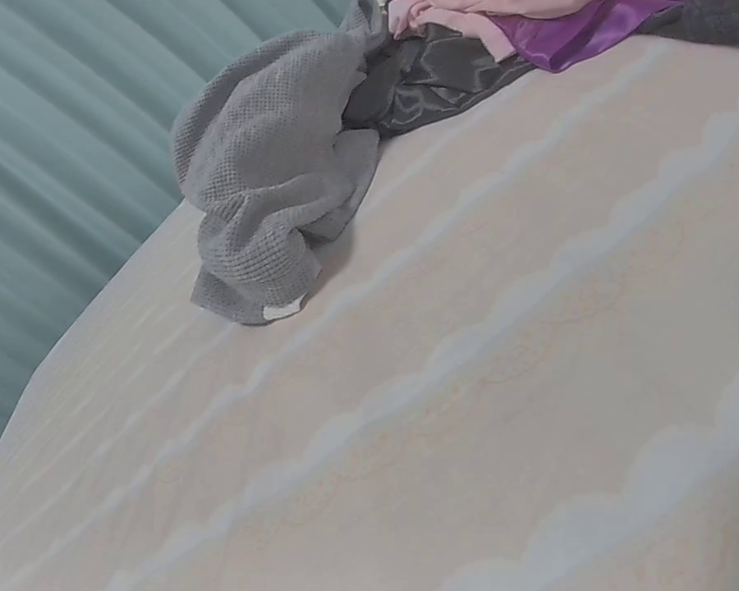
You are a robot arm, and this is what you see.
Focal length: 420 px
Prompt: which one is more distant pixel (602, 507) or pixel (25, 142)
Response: pixel (25, 142)

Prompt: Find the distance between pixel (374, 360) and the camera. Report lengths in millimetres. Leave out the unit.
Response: 175

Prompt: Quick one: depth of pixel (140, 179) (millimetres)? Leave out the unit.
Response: 1330

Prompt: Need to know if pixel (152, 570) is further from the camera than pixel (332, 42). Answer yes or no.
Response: No.

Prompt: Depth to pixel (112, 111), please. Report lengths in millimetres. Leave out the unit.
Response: 1205

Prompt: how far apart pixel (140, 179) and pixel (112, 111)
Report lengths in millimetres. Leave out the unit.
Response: 247

